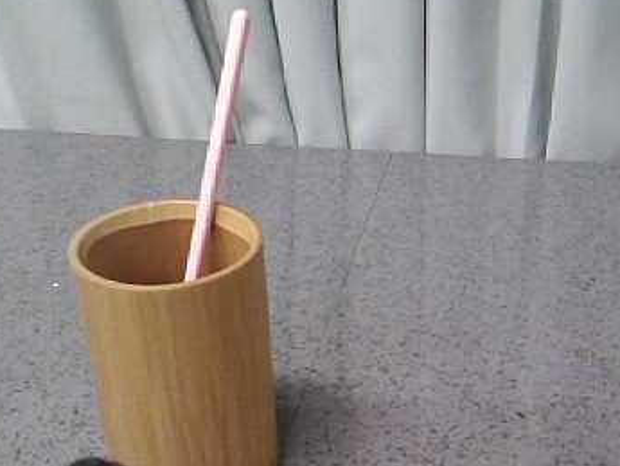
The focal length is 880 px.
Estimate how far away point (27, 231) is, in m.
0.669
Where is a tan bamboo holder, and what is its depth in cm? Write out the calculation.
Pixel: (180, 348)
Edge pixels: (96, 377), (269, 343)
Span in pixels = sqrt((269 - 96)^2 + (377 - 343)^2) = 176 px
Real span: about 7.5 cm
Distance = focal length * real span / span in pixels = 880 * 7.5 / 176 = 37.5 cm
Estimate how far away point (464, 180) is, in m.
0.752
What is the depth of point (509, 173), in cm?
76.8
